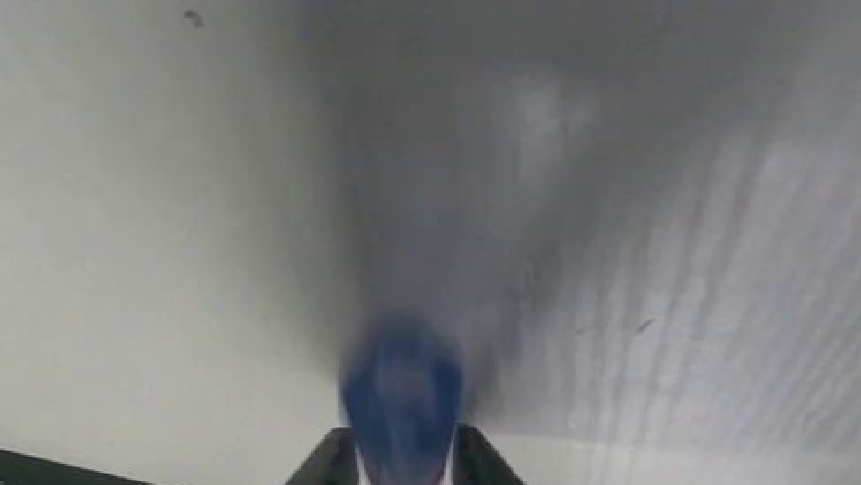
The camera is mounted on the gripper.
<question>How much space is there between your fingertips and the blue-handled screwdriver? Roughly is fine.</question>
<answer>Around 12 mm.</answer>
